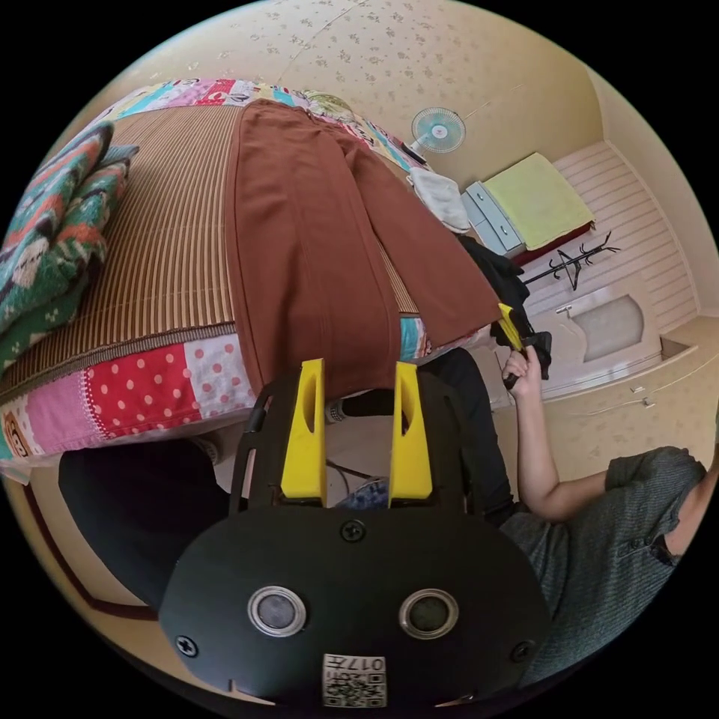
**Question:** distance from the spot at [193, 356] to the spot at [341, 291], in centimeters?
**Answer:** 20.4 cm

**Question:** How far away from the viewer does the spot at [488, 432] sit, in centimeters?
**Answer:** 46.4 cm

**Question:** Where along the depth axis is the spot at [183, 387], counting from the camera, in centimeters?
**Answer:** 17.7 cm

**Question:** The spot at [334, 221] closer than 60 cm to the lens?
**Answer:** yes

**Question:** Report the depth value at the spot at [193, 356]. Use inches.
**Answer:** 7.2 in

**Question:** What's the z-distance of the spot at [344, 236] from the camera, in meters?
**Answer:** 0.313 m

